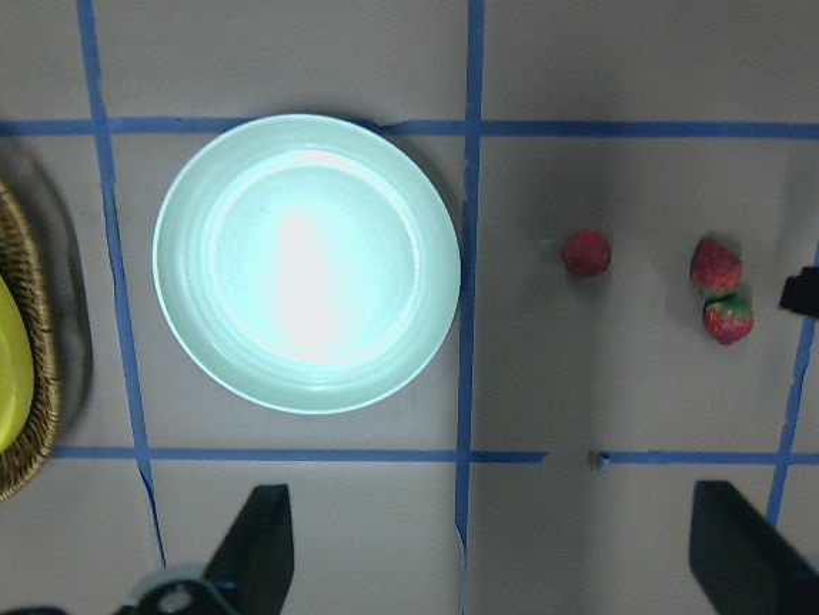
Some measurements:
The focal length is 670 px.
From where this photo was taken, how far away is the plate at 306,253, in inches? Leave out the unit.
17.3
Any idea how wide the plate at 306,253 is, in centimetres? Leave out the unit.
19.5
